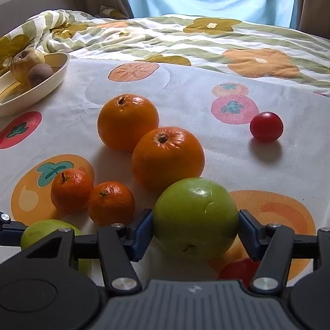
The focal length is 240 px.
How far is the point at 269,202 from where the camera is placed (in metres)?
0.18

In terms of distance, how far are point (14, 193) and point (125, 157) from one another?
0.13 metres

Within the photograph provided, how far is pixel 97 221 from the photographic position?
0.557 ft

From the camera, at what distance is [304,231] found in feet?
0.51

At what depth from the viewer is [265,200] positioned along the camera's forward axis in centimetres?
18.0

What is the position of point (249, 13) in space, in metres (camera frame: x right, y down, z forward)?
(0.516, -0.979, 1.254)

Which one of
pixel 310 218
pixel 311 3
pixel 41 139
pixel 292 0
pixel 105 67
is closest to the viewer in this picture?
pixel 310 218

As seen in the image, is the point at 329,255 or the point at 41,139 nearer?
the point at 329,255

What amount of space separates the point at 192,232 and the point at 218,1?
1633mm

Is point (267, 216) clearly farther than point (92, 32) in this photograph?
No

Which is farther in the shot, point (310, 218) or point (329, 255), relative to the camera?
point (310, 218)

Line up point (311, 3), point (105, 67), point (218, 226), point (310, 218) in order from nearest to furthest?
point (218, 226) < point (310, 218) < point (105, 67) < point (311, 3)

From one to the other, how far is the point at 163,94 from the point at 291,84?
20.72 inches

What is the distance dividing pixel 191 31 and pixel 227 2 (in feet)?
1.75

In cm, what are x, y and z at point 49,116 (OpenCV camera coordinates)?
(-16.7, -6.8, 31.2)

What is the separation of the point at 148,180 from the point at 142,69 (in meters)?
0.26

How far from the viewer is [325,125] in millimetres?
229

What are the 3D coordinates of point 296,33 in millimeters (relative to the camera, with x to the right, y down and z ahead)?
(608, -628, 892)

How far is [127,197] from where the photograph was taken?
17.2 centimetres

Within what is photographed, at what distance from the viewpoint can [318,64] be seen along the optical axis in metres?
0.71

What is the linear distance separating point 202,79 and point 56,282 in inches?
12.77

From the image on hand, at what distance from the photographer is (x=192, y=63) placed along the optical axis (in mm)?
758

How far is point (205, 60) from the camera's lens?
0.76m
